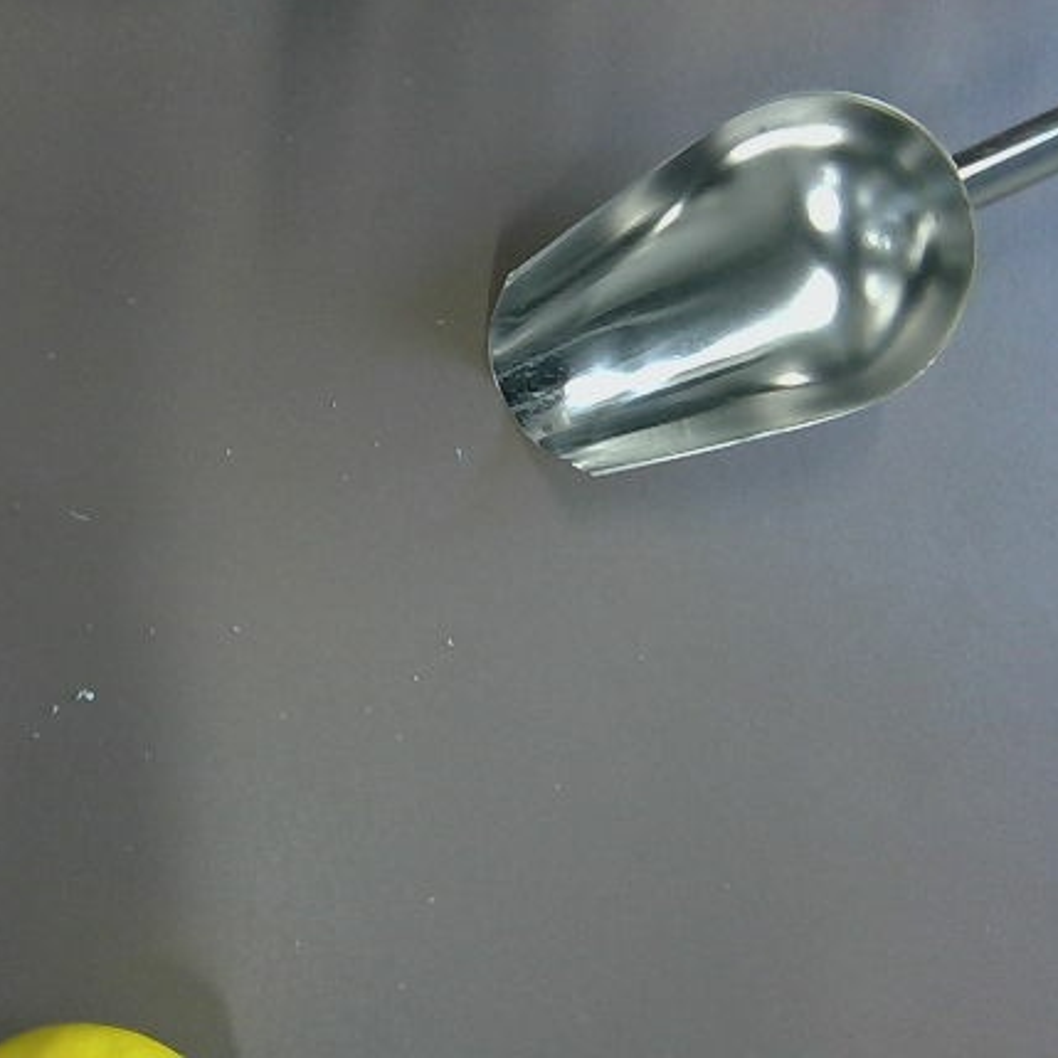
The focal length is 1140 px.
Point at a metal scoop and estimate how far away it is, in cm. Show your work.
Pixel: (738, 284)
Opposite edges: (790, 98), (925, 367)
Apparent size = sqrt((925 - 790)^2 + (367 - 98)^2) = 301 px
True size: about 9.3 cm
Distance from the camera = focal length * true size / apparent size = 1140 * 9.3 / 301 = 35.2 cm
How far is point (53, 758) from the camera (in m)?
0.369
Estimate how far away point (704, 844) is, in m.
0.392
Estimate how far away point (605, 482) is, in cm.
38.3
